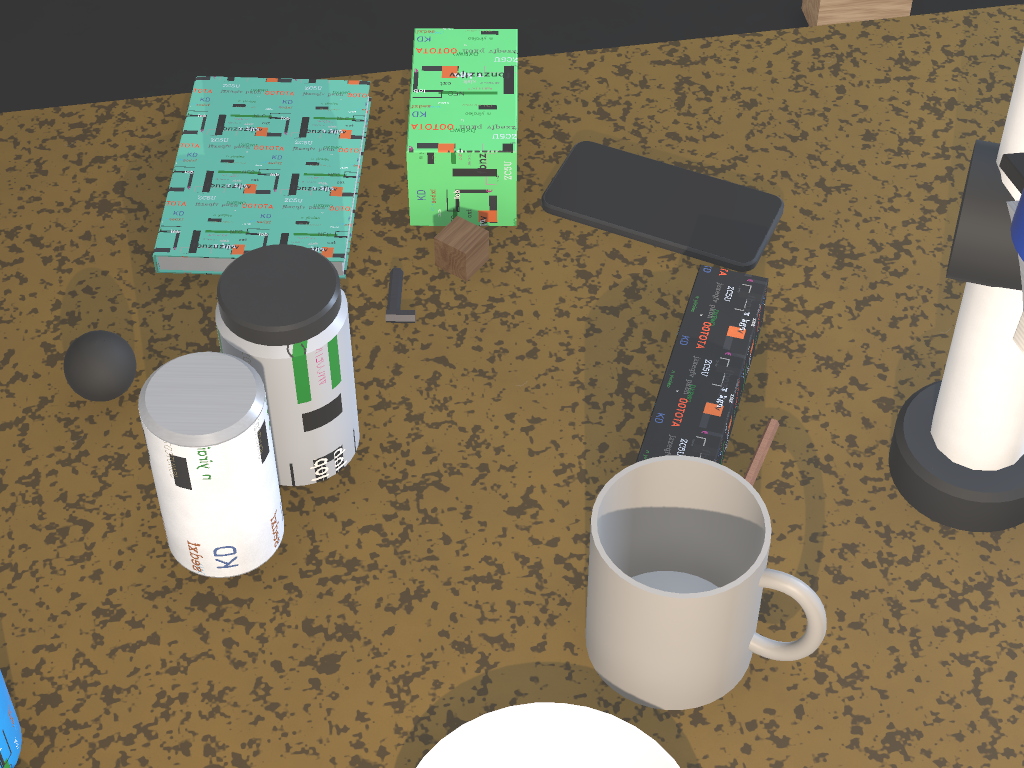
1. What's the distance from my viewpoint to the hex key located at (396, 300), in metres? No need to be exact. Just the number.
1.2
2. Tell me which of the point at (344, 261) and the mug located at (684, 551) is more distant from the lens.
point at (344, 261)
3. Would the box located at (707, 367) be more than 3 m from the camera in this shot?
No.
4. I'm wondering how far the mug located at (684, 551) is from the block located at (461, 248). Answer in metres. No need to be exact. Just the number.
0.3
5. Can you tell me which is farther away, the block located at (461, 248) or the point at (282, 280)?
block located at (461, 248)
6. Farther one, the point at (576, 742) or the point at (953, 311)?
point at (953, 311)
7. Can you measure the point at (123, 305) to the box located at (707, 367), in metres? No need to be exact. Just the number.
0.4
